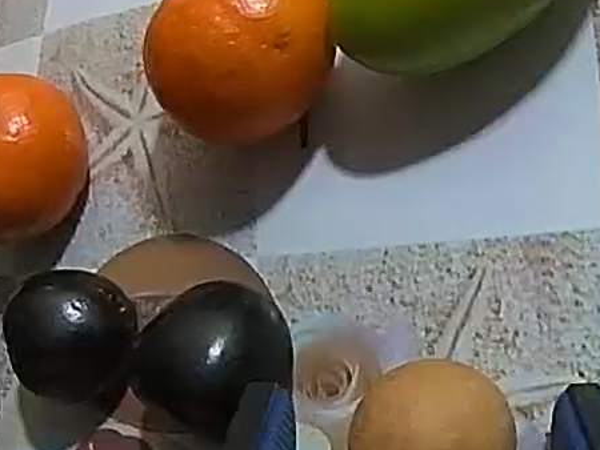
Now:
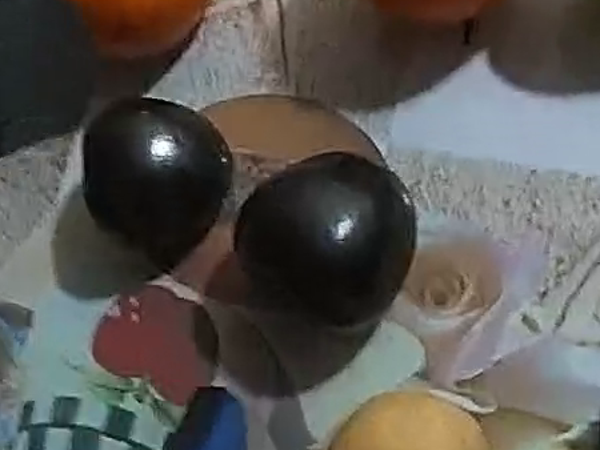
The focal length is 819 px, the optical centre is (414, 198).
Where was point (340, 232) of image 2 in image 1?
[215, 357]
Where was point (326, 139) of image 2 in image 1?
[200, 269]
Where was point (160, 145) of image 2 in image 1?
[66, 312]
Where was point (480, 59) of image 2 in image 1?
[320, 155]
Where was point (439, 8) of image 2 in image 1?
[257, 125]
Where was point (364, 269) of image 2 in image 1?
[237, 387]
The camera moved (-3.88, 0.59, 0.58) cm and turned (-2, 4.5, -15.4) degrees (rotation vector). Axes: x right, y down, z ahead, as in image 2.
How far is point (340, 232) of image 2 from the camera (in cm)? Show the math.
Same point in image 1: (215, 357)
Lens distortion: too large to triangulate
Depth ≈ 12.4 cm
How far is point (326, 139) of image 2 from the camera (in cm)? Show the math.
Same point in image 1: (200, 269)
Lens distortion: small
Corrected for the turn = (200, 269) rotated by (2, -4.5, 15.4) degrees = (123, 173)
Disparity in x = 123 − 326 = -203 px
Pixels from centre = 123 − 414 = -291 px
Depth = (focal length × move right − pixels from centre × move ahead) ÷ disparity = (819 × (-3.88) − (-291) × 0.58) ÷ (-203) = (-3177.72 − (-168.78)) ÷ (-203) = -3008.94 ÷ (-203) = 14.8 cm
